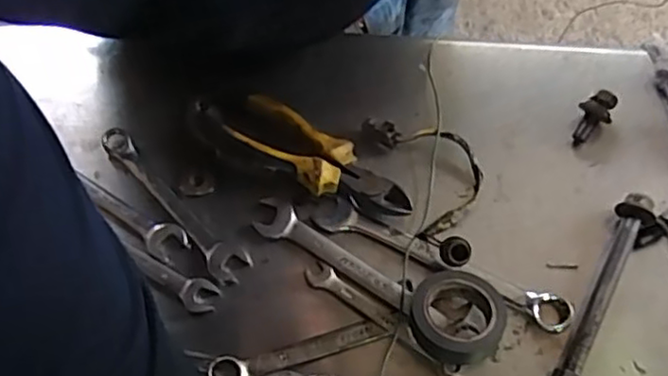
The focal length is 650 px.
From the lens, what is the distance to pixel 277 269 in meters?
0.43

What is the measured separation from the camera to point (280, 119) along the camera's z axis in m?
0.46

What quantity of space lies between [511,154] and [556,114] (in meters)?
0.05

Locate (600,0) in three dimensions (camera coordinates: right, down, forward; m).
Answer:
(0.640, -0.452, 1.566)

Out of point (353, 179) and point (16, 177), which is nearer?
point (16, 177)

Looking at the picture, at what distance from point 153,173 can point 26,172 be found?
0.730 feet

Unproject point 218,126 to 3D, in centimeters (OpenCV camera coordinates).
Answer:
(-8.3, -4.5, 46.9)

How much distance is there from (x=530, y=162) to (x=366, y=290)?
0.15 meters

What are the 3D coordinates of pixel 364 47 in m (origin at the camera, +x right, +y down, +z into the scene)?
(0.024, -0.109, 0.506)

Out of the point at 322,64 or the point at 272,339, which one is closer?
the point at 272,339

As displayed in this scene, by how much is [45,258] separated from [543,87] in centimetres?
37.3

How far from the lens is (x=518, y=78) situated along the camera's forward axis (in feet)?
1.61

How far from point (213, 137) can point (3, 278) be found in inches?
9.85

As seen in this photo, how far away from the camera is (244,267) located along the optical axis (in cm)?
43.2

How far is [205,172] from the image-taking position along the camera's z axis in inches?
18.01

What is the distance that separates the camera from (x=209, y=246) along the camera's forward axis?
434 millimetres

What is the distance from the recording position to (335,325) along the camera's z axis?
16.58 inches

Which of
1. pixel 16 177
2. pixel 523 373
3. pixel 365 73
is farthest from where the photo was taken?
pixel 365 73

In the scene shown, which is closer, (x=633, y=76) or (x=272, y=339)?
(x=272, y=339)

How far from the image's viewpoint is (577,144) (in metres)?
0.47

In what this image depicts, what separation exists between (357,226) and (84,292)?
21.4cm

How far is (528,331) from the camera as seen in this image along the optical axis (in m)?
0.42

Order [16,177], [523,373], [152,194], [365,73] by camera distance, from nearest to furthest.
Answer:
[16,177] < [523,373] < [152,194] < [365,73]
